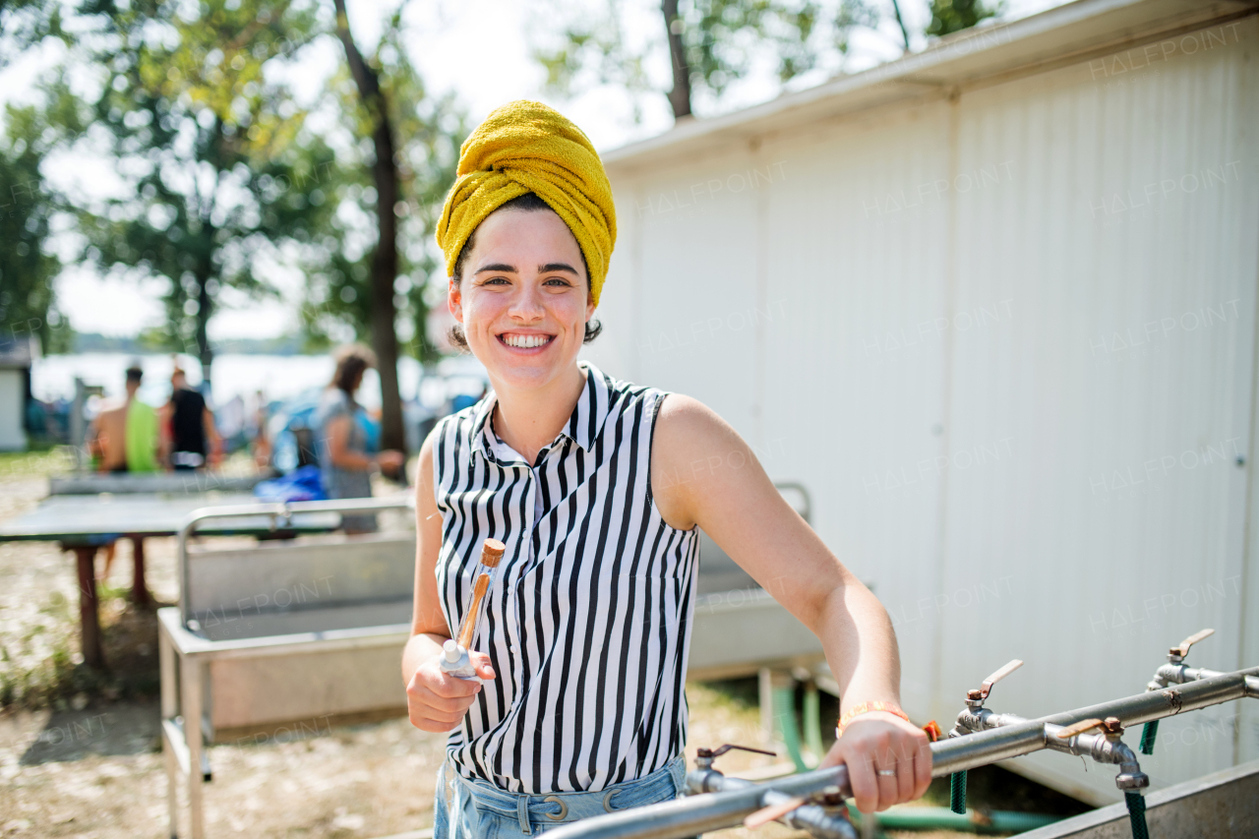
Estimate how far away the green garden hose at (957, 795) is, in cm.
138.3
